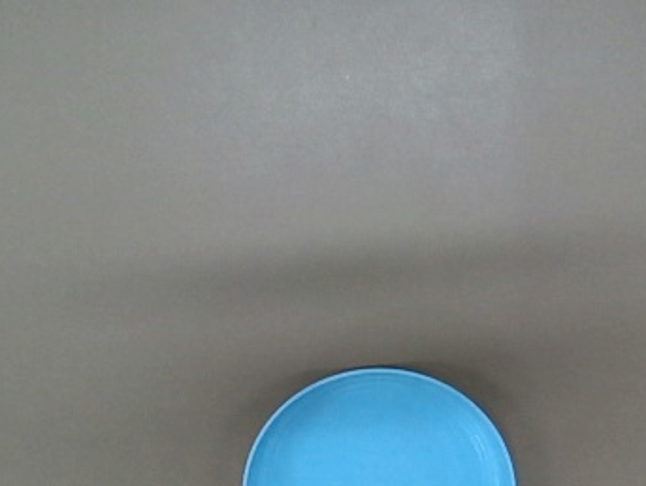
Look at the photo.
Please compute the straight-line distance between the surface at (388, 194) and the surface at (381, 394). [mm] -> roughly 145mm
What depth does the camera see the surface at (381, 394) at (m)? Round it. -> roughly 0.53m
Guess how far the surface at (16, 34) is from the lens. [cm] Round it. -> roughly 53cm
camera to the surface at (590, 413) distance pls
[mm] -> roughly 523mm
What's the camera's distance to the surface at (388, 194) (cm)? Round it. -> roughly 52cm
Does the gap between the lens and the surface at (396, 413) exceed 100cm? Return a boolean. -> false
